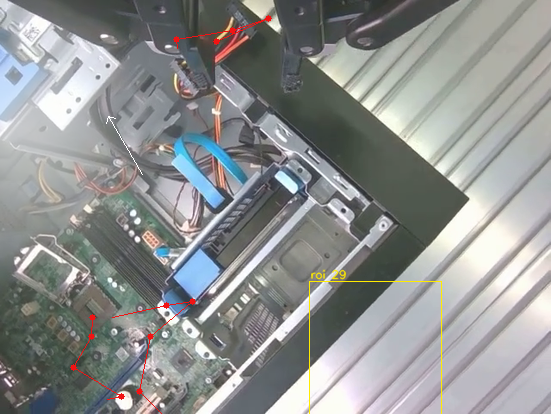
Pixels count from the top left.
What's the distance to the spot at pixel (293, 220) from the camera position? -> Approximately 0.218 m
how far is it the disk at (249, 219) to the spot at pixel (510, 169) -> Approximately 0.296 m
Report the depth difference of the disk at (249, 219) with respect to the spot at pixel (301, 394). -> Approximately -0.145 m
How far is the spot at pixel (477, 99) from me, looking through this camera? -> Approximately 0.358 m
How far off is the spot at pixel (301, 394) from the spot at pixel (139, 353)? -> Approximately 0.184 m
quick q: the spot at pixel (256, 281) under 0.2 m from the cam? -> No
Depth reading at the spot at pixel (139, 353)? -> Approximately 0.374 m
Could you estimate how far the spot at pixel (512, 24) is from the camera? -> Approximately 0.355 m
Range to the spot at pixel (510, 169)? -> Approximately 0.352 m
